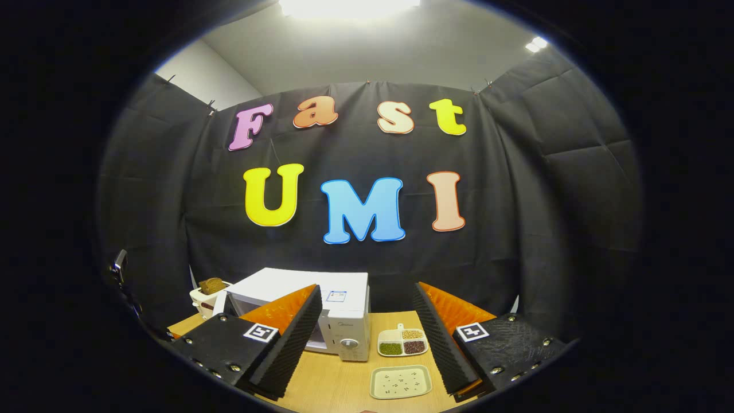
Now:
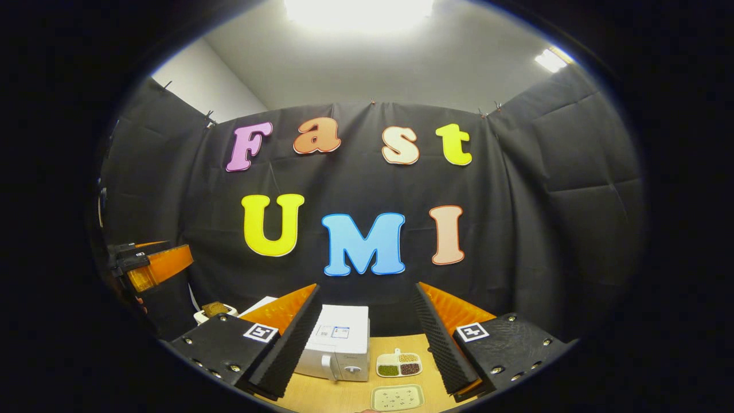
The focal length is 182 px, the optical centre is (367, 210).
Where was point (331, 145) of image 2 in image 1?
[329, 118]
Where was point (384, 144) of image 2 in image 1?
[379, 116]
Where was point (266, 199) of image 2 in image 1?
[267, 171]
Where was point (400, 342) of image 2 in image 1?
[403, 317]
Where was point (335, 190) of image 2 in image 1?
[334, 158]
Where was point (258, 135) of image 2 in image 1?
[259, 116]
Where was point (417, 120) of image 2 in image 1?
[411, 96]
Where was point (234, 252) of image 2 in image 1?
[235, 226]
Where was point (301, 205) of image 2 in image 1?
[300, 173]
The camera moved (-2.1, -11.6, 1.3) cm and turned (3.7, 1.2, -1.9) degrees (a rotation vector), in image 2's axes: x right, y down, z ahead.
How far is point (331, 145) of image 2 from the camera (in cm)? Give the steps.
Match in image 1: (329, 118)
Lens distortion: too large to triangulate
Estimated depth ≈ 78.2 cm
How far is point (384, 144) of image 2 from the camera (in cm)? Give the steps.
Match in image 1: (379, 116)
Lens distortion: too large to triangulate
Estimated depth ≈ 82.4 cm
